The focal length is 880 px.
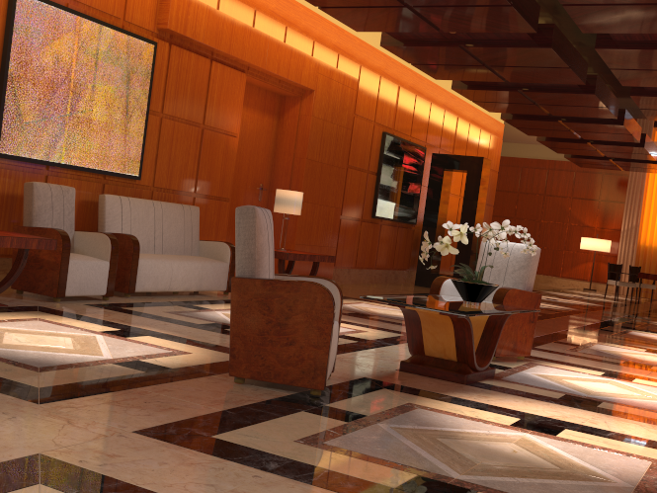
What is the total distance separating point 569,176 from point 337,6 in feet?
61.3

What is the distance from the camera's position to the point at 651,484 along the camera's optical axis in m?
3.78

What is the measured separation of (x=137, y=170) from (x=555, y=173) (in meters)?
20.0

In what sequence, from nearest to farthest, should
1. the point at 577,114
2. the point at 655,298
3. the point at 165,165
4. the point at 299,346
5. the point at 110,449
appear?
the point at 110,449 < the point at 299,346 < the point at 165,165 < the point at 577,114 < the point at 655,298

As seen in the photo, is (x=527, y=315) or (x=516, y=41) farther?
(x=516, y=41)

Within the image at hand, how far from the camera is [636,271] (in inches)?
895

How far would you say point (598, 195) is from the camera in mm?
26418

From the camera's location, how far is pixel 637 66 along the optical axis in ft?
35.5

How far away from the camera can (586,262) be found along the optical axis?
1043 inches

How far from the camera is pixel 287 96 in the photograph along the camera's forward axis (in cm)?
1228

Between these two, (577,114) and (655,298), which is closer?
(577,114)

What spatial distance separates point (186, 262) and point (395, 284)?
7.90 metres

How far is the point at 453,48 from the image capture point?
1100 centimetres

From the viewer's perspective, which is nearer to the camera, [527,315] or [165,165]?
[527,315]

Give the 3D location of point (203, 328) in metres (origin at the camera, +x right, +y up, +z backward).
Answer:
(-0.97, -0.63, -6.69)

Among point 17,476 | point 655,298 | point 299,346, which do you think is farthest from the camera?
point 655,298

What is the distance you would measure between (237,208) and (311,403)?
1.12 meters

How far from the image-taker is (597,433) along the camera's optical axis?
473 centimetres

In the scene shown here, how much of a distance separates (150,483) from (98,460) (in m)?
0.27

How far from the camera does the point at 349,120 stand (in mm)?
13189

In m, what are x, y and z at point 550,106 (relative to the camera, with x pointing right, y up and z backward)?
(3.58, 2.27, -14.43)

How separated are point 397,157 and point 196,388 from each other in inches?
444

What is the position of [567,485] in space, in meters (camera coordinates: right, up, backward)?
(0.95, -0.96, -3.56)
